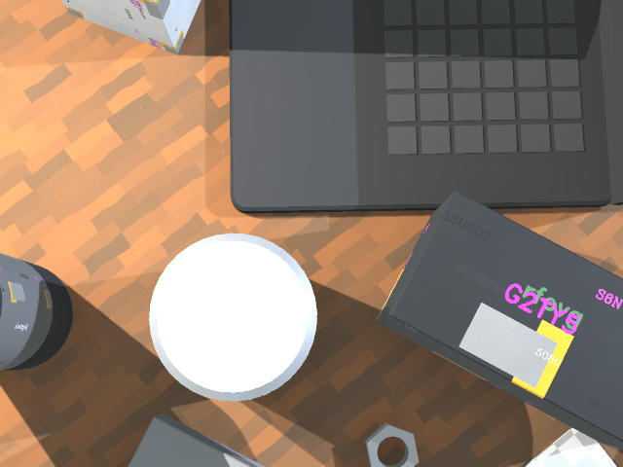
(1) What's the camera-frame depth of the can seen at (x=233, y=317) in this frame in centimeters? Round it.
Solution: That's 37 cm.
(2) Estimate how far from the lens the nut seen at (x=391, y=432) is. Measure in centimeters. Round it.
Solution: Around 46 cm.
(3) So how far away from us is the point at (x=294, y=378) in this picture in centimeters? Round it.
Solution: Around 48 cm.
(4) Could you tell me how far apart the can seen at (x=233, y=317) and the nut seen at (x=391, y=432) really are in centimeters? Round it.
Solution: About 14 cm, straight-line.
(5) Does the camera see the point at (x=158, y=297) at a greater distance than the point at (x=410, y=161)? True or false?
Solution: false
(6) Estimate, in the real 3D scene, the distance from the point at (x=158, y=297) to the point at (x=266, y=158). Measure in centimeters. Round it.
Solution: Somewhere around 14 cm.
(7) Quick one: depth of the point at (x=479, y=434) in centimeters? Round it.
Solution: 47 cm or so.
